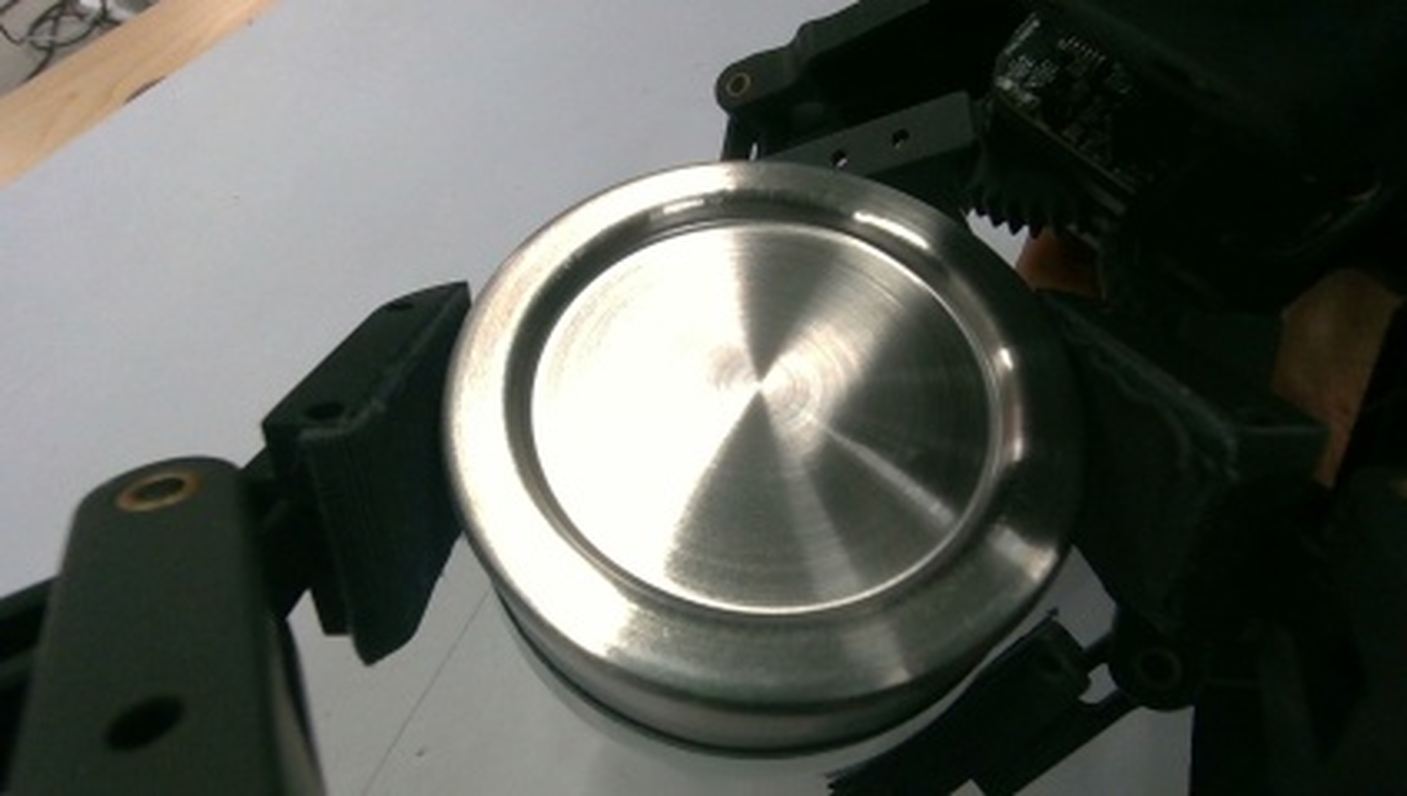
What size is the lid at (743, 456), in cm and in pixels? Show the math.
Actual span ≈ 6.7 cm
Endpoints: (449, 456), (1076, 456)
Span in pixels = 1076 − 449 = 627 px
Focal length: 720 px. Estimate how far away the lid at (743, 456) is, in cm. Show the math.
Distance = focal length × actual span ÷ span in pixels = 720 × 6.7 ÷ 627 = 7.7 cm
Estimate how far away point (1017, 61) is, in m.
0.10
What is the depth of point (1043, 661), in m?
0.10
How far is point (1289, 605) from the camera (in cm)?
6.7
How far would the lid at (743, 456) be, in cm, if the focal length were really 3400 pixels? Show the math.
Distance = focal length × actual span ÷ span in pixels = 3400 × 6.7 ÷ 627 = 36.3 cm
